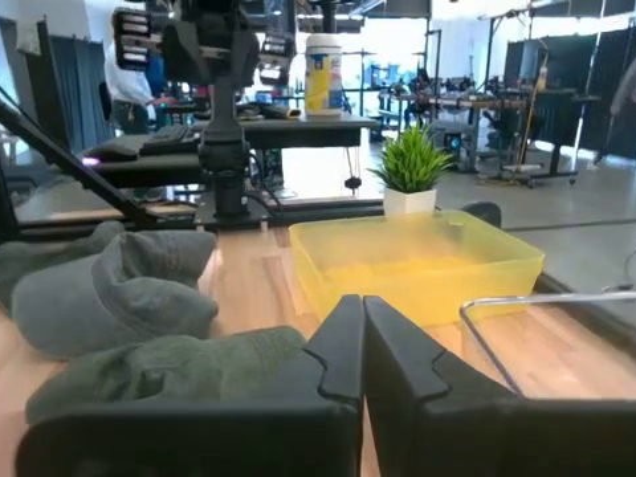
Length of the straight line joining the surface at (48, 448) and the surface at (403, 196) (mm)?

701

Which has more distance from the camera: the surface at (48, 448) or the surface at (195, 21)?

surface at (195, 21)

What's the length of the vector from the surface at (65, 392) to the surface at (195, 21) (mm)?

367

What is the distance between the camera and the surface at (65, 392) (mm)?

307

Between the surface at (51, 444) and the surface at (403, 196), what's closest to the camera?

surface at (51, 444)

